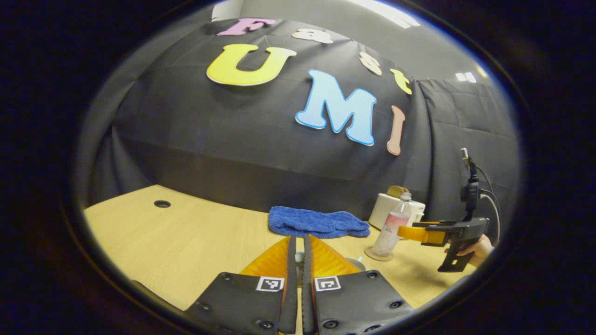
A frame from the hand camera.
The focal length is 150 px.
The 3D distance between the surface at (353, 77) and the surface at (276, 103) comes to 46 cm.
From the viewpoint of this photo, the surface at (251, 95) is 46 cm away.
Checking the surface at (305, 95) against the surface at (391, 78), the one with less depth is the surface at (305, 95).
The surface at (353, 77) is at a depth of 58 cm.
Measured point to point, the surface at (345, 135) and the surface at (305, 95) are 25 cm apart.
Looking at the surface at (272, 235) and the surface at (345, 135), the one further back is the surface at (345, 135).
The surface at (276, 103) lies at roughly 49 cm from the camera.
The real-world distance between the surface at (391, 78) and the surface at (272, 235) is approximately 120 cm.
